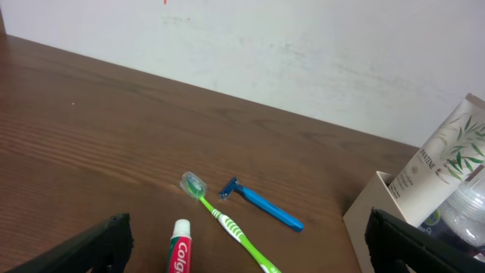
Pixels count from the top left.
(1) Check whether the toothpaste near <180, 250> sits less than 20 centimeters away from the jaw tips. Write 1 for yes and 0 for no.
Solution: 1
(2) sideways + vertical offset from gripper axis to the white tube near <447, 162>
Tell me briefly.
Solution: Shift 20 centimeters to the right and 6 centimeters down.
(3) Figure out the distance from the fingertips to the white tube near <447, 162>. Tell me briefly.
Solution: 25 centimeters in a straight line.
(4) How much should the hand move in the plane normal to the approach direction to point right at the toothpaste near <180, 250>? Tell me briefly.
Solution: Shift 6 centimeters to the left and 12 centimeters down.
